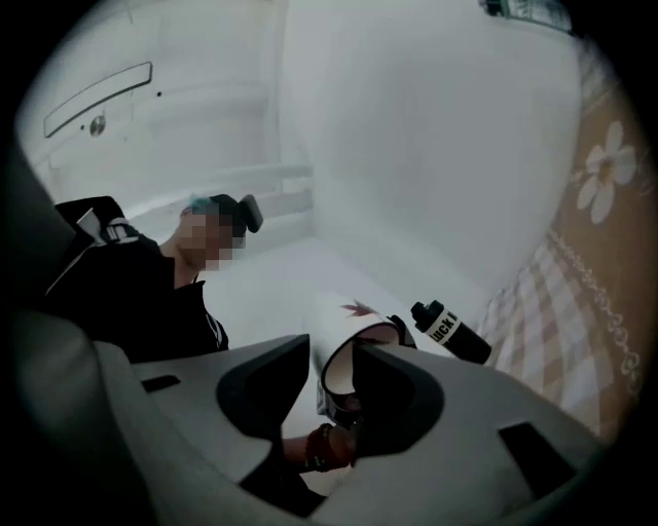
Please verify whether the lens is less than 40 centimetres from the spot at (414, 296).
A: Yes
B: No
B: No
Please verify whether the lens is less than 81 centimetres from the spot at (465, 262).
A: Yes
B: No
A: Yes
Please verify whether the lens is less than 40 centimetres from the spot at (384, 265).
A: No
B: Yes
A: No
Please verify whether the lens is less than 100 centimetres from the spot at (194, 191).
A: Yes
B: No
A: Yes
